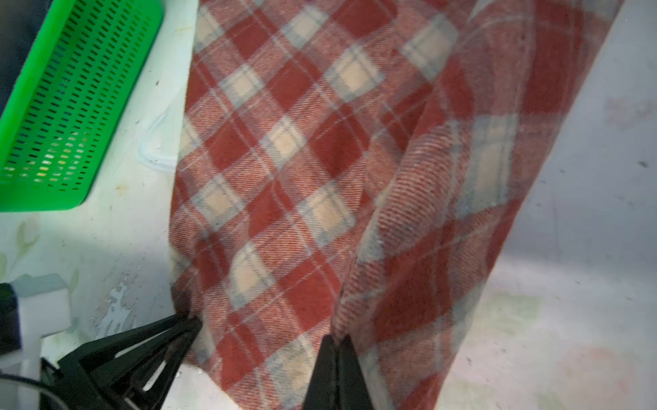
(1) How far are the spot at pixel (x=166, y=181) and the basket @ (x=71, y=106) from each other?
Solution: 13 centimeters
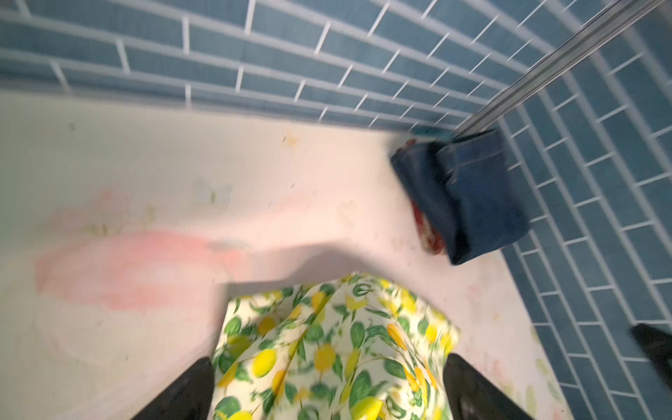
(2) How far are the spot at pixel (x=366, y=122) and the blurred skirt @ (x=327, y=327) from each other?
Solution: 41 centimeters
